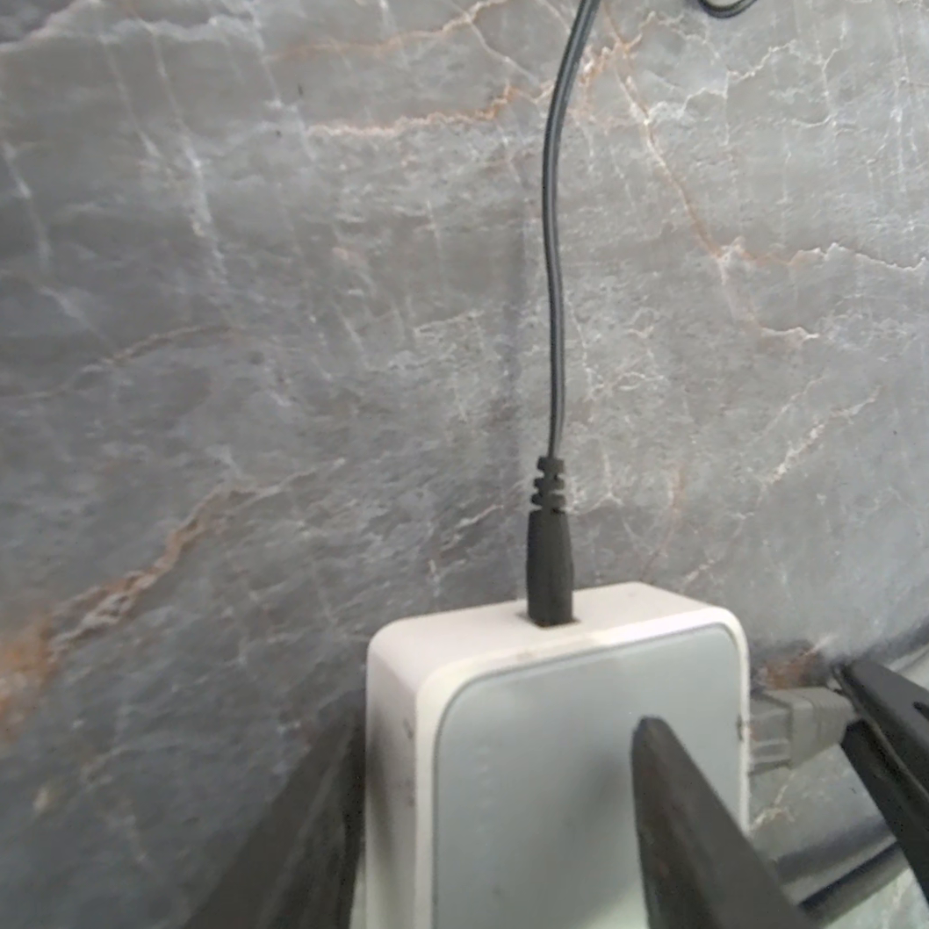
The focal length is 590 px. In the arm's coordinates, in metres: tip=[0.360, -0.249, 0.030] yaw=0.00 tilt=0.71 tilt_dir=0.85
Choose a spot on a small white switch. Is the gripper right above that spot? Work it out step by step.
Small white switch: at (541, 727)
Spot straight below the gripper: (478, 766)
Gap right in the picture ≈ 0.005 m
Gap up in the picture ≈ 0.008 m
Picture right, in the arm's axes = (cos(yaw), sin(yaw)) = (cos(0.00), sin(0.00)) = (1.000, 0.000)
Picture up, in the arm's axes = (-sin(yaw), cos(yaw)) = (0.000, 1.000)
Move = gap right × picture right + gap up × picture up = 0.005 × (1.000, 0.000) + 0.008 × (0.000, 1.000) = (0.005, 0.008) m
Goal = tip + move = (0.360, -0.249) + (0.005, 0.008) = (0.365, -0.241) m
Distance to move = √(0.005² + 0.008²) = 0.009 m
Lined up (within 0.02 m)? 0.009 < 0.02, so yes
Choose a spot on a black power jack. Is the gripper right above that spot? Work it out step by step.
Black power jack: at (550, 562)
Spot straight below the gripper: (478, 766)
Gap right in the picture ≈ 0.013 m
Gap up in the picture ≈ 0.029 m
Picture right, in the arm's axes = (cos(yaw), sin(yaw)) = (cos(0.00), sin(0.00)) = (1.000, 0.000)
Picture up, in the arm's axes = (-sin(yaw), cos(yaw)) = (0.000, 1.000)
Move = gap right × picture right + gap up × picture up = 0.013 × (1.000, 0.000) + 0.029 × (0.000, 1.000) = (0.013, 0.029) m
Goal = tip + move = (0.360, -0.249) + (0.013, 0.029) = (0.373, -0.220) m
Distance to move = √(0.013² + 0.029²) = 0.032 m
Lined up (within 0.02 m)? 0.032 ≥ 0.02, so no
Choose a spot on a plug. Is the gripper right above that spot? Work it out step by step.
Plug: at (794, 714)
Spot straight below the gripper: (478, 766)
Gap right in the picture ≈ 0.081 m
Gap up in the picture ≈ -0.008 m (measured parallel to the ground, though from here the point appears above the landing spot)
Picture right, in the arm's axes = (cos(yaw), sin(yaw)) = (cos(0.00), sin(0.00)) = (1.000, 0.000)
Picture up, in the arm's axes = (-sin(yaw), cos(yaw)) = (0.000, 1.000)
Move = gap right × picture right + gap up × picture up = 0.081 × (1.000, 0.000) + (-0.008) × (0.000, 1.000) = (0.081, -0.008) m
Goal = tip + move = (0.360, -0.249) + (0.081, -0.008) = (0.441, -0.257) m
Distance to move = √(0.081² + (-0.008)²) = 0.081 m
Lined up (within 0.02 m)? 0.081 ≥ 0.02, so no
